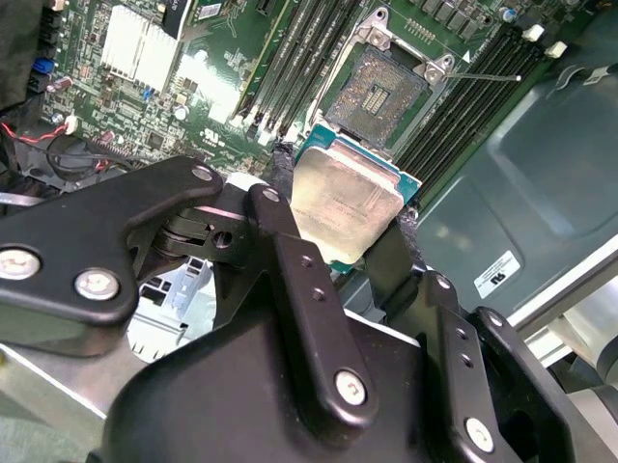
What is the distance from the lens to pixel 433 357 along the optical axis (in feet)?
0.28

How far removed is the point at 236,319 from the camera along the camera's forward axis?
0.07m

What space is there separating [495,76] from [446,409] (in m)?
0.25

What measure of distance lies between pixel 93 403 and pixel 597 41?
1.013 ft

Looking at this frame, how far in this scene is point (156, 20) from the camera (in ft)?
0.82

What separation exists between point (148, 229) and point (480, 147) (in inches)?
10.94

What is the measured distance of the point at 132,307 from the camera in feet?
0.20

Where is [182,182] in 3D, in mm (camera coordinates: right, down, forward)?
(-31, -12, 96)

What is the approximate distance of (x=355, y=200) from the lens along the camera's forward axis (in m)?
0.14

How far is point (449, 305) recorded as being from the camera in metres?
0.11

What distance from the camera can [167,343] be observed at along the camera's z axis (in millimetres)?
319

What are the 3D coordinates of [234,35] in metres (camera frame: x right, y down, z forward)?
(-0.049, -0.131, 0.257)

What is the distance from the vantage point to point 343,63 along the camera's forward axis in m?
0.26

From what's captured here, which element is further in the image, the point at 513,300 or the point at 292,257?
the point at 513,300

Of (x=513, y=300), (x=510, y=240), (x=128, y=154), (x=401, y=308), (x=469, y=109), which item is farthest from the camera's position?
(x=128, y=154)

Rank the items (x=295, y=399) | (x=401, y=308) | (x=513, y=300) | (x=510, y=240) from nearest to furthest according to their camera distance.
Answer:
(x=295, y=399), (x=401, y=308), (x=513, y=300), (x=510, y=240)

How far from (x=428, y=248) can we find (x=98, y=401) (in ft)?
0.90

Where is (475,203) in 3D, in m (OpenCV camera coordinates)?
(0.120, -0.019, 0.273)

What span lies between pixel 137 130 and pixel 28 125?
0.08 m

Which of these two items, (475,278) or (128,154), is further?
(128,154)

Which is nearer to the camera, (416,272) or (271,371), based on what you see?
(271,371)

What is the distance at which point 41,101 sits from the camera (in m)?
0.28

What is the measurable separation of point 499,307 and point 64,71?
32.9 centimetres
